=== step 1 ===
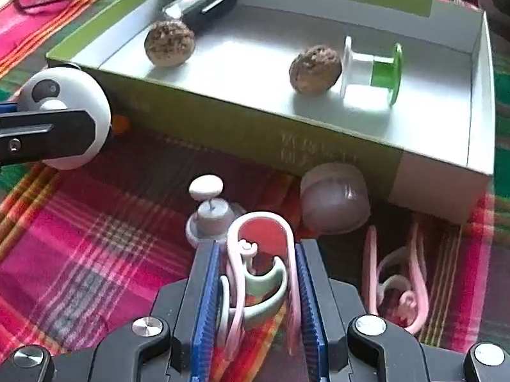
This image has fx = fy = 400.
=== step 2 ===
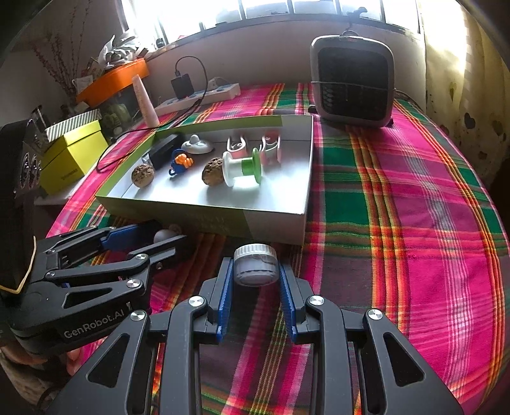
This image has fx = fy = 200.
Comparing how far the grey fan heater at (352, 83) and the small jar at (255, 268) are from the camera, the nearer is the small jar.
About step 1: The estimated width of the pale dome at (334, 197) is 0.03 m.
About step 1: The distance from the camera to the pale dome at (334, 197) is 0.14 m.
